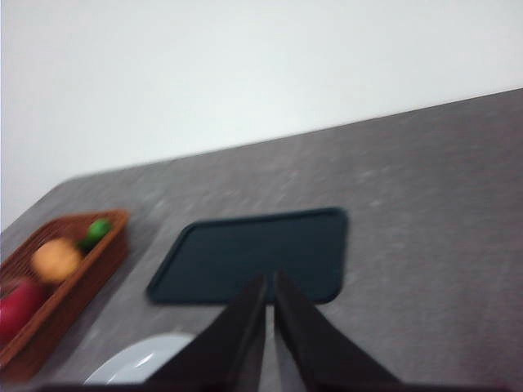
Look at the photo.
### Tell me whether the black tray at (253,253) is left or right of the end effector. Format: JSON
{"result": "left"}

### how far forward must the claw go to be level with the black tray at (253,253)
Use centimeters. Format: JSON
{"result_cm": 33.3}

